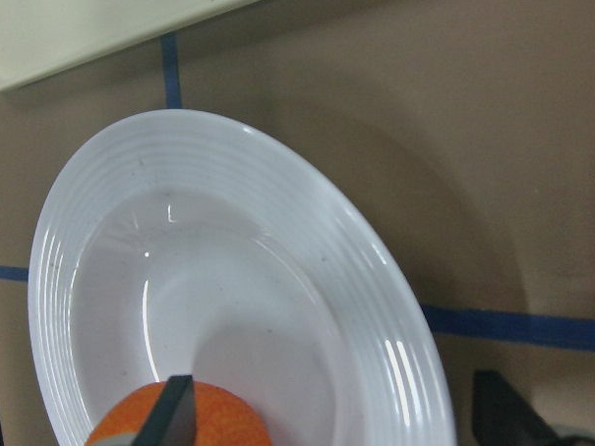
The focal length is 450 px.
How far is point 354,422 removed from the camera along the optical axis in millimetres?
164

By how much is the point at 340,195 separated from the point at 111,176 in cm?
11.2

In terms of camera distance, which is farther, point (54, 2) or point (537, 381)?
point (54, 2)

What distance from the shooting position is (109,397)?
0.239 metres

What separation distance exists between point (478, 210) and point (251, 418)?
120 mm

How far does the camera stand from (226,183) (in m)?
0.164

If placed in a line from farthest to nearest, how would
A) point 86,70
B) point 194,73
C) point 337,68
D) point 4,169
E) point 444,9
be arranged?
point 4,169, point 86,70, point 194,73, point 337,68, point 444,9

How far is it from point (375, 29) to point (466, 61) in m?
0.034

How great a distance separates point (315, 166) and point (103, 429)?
13.1 centimetres

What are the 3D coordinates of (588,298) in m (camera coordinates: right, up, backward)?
(0.086, -0.022, -0.133)

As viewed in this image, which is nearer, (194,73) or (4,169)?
(194,73)

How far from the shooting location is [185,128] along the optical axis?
6.49 inches

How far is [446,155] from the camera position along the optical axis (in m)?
0.149

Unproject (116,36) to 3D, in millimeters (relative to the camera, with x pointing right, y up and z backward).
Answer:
(-90, 92, -224)

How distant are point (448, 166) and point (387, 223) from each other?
0.096 feet

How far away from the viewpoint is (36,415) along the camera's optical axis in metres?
0.331

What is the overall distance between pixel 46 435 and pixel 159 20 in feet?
0.975

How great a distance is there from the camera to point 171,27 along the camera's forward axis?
0.204m

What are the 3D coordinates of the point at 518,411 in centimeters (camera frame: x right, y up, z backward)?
(5.8, -4.9, -11.9)

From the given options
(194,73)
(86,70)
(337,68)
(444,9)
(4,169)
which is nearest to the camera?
(444,9)

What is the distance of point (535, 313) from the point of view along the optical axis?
14.2 cm

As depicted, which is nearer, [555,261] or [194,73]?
[555,261]

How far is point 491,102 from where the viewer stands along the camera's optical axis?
14.0 cm
